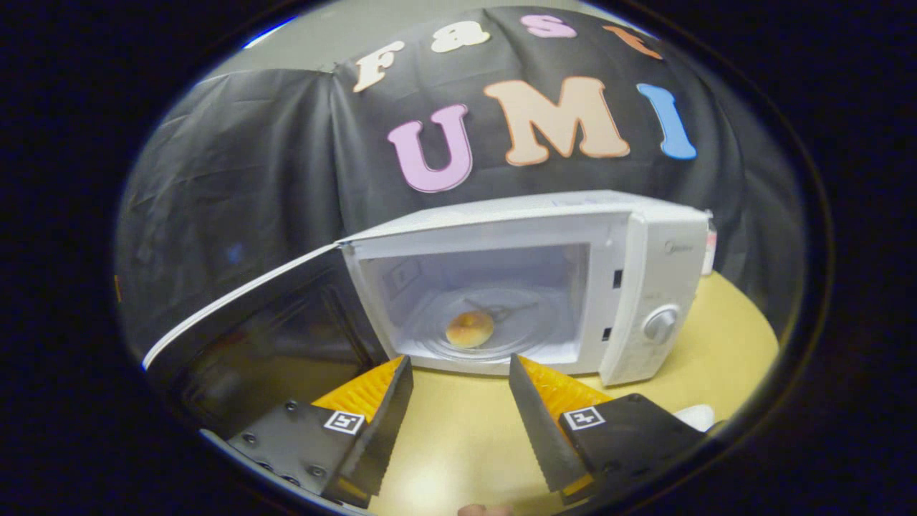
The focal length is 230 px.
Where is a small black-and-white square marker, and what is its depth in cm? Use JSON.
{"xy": [344, 421], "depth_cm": 5.9}
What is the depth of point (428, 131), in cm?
61.9
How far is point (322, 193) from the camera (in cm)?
75.3
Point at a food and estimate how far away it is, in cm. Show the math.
Pixel: (469, 329)
Edge pixels: (446, 330), (493, 330)
Size in pixels = 493 - 446 = 47 px
Physical size ≈ 7.3 cm
Distance from the camera = focal length * physical size / size in pixels = 230 * 7.3 / 47 = 35.7 cm
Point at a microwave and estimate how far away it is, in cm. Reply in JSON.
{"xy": [530, 236], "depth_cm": 21.4}
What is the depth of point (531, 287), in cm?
46.2
